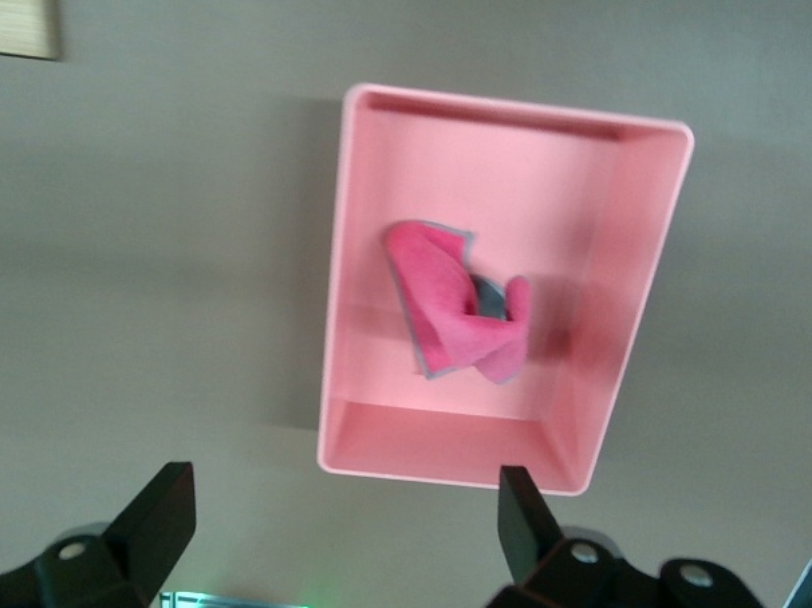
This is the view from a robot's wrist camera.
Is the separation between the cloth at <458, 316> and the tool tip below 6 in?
no
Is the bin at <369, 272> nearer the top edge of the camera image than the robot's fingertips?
yes
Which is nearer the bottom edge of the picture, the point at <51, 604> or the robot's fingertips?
the point at <51, 604>
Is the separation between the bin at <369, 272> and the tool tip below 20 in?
yes
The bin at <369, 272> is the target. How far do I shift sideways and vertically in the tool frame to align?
left: 0.1 in, then up: 1.4 in
